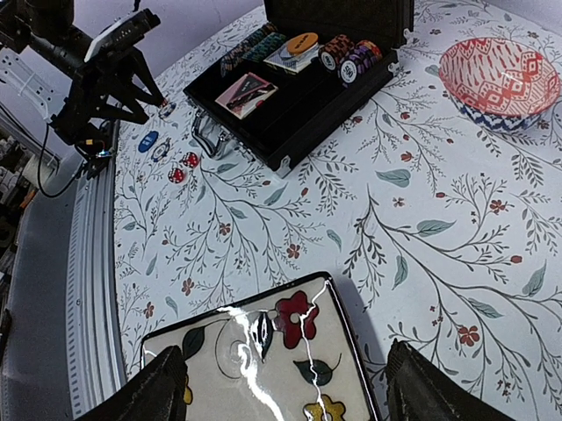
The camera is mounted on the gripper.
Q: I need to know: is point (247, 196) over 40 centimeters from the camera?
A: No.
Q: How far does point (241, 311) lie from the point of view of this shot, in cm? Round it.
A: Around 24 centimeters.
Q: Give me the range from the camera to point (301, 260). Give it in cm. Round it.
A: 26 centimeters from the camera.
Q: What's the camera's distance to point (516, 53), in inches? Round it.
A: The depth is 8 inches.
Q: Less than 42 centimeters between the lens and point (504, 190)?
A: Yes.
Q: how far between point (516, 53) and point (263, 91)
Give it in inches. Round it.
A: approx 12 inches
